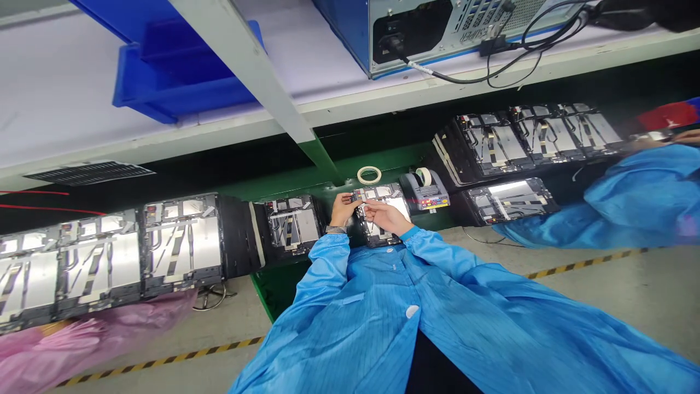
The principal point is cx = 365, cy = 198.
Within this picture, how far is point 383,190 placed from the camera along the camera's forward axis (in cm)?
54.9

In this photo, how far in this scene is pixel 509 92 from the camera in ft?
3.05

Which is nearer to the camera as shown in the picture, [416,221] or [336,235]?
[336,235]

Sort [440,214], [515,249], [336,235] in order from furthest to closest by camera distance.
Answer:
[515,249]
[440,214]
[336,235]

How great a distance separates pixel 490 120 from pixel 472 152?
147 millimetres

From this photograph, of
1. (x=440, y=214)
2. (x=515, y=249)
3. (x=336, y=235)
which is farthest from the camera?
(x=515, y=249)

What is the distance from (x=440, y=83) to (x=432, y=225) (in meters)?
0.59

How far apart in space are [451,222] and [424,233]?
326mm

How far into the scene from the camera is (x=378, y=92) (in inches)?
12.74

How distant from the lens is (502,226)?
1002 mm

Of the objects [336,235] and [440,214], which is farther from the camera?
[440,214]

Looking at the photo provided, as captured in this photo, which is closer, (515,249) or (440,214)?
(440,214)

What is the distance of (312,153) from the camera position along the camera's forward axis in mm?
393

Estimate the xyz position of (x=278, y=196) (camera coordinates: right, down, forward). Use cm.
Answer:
(-38.0, -1.2, 75.0)

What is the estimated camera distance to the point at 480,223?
52.9 centimetres

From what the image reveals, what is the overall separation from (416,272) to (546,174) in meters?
0.86

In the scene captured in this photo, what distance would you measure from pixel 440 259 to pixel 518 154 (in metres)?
0.42

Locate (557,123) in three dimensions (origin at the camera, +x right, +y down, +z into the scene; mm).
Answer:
(547, -284, 487)

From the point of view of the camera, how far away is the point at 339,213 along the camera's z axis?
1.580 feet

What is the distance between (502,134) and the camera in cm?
47.5

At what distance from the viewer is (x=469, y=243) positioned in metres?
1.37

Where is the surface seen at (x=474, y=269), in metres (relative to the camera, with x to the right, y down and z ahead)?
(0.223, 0.193, 0.350)

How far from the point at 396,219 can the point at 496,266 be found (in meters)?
0.24
